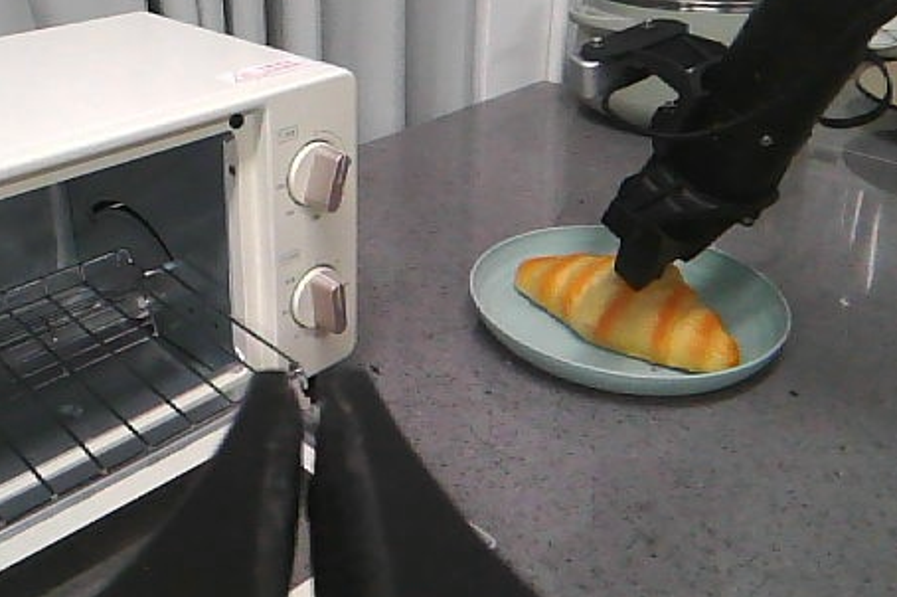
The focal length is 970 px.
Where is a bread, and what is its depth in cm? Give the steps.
Location: (658, 323)
Opposite edges: (519, 270), (730, 334)
Apparent span = √((730 - 519)² + (334 - 270)²) = 220 px
Real span ≈ 14.3 cm
Depth = focal length × real span / apparent span = 970 × 14.3 / 220 = 63.0 cm
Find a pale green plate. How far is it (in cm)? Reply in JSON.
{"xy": [751, 307], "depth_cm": 65.5}
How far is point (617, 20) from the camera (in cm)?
95.5
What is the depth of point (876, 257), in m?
0.73
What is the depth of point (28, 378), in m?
0.53
